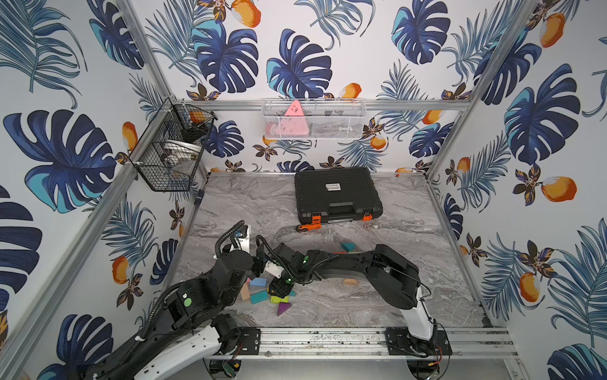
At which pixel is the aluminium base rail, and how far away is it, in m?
(276, 342), 0.771 m
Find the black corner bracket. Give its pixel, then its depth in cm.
(201, 192), 116.3 cm
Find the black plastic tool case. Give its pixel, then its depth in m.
(325, 194), 1.085 m
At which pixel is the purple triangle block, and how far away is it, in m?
(283, 307), 0.816 m
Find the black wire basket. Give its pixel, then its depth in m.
(166, 157), 0.849 m
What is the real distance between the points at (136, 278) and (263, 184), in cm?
64.2
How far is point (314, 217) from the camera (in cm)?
99.8
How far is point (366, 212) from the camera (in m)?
1.027
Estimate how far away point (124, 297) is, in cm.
72.1
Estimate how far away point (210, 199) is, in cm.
114.6
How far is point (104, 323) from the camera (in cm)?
64.1
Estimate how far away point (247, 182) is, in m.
1.208
